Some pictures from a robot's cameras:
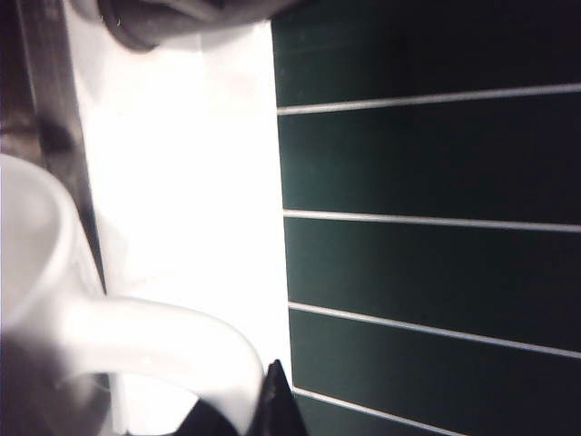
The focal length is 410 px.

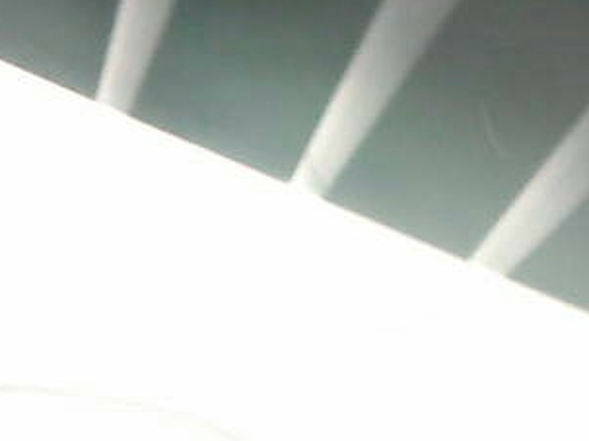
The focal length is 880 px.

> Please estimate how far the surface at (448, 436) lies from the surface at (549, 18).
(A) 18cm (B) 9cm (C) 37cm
A
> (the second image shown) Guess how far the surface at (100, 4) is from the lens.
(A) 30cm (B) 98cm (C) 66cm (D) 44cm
A
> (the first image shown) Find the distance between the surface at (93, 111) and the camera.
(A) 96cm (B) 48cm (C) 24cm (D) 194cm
C
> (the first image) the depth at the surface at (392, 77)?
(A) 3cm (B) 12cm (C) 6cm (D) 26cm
D
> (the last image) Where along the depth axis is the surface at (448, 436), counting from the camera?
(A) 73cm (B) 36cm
B
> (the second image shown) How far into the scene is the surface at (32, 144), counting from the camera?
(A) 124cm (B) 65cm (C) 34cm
C
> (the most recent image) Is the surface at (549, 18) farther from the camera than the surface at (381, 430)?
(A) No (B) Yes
A
